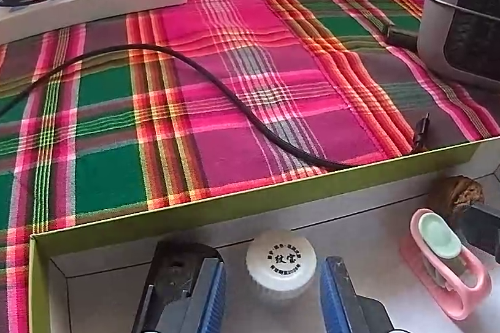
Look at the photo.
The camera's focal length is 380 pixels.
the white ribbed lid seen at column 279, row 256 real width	26 mm
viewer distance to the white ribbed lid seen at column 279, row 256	140 mm
